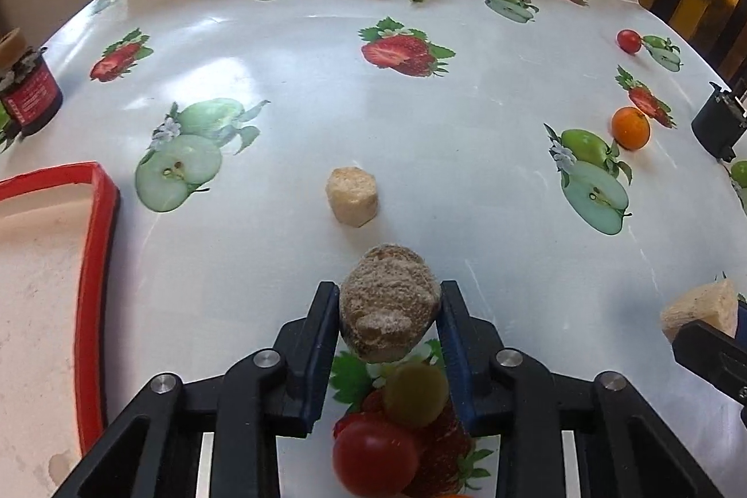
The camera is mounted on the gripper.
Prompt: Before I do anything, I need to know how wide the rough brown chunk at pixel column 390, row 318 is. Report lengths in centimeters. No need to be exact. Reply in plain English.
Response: Side to side, the width of the rough brown chunk at pixel column 390, row 318 is about 3 centimeters.

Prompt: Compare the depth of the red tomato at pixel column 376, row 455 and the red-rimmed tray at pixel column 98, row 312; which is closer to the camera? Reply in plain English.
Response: Looking at the red tomato at pixel column 376, row 455 and the red-rimmed tray at pixel column 98, row 312, what sits nearer the lens is the red tomato.

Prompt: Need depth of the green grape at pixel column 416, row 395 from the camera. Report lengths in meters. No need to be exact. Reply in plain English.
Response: The estimated depth of the green grape at pixel column 416, row 395 from the camera is 0.12 meters.

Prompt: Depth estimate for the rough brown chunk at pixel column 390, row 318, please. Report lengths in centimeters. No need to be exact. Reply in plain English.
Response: The distance between the lens and the rough brown chunk at pixel column 390, row 318 is 10 centimeters.

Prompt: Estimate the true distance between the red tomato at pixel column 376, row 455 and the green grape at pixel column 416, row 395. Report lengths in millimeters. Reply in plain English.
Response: Measured point to point, the red tomato at pixel column 376, row 455 and the green grape at pixel column 416, row 395 are 28 millimeters apart.

